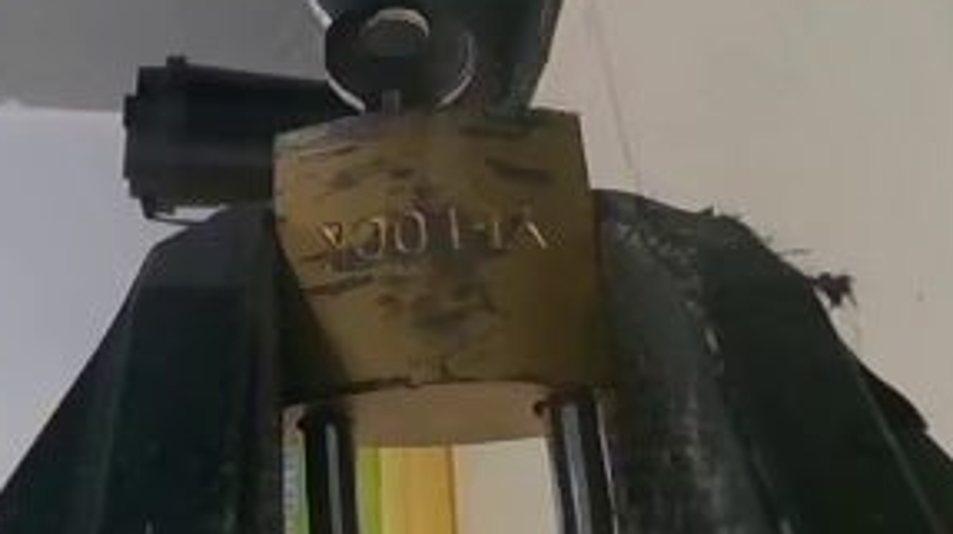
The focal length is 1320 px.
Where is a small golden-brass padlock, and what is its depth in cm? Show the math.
Pixel: (439, 233)
Edges: (432, 115), (453, 442)
Span in pixels = sqrt((453 - 432)^2 + (442 - 115)^2) = 328 px
Real span: about 2.4 cm
Distance = focal length * real span / span in pixels = 1320 * 2.4 / 328 = 9.7 cm
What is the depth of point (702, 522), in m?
0.07
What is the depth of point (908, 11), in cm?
27.3
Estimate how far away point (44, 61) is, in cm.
86.8
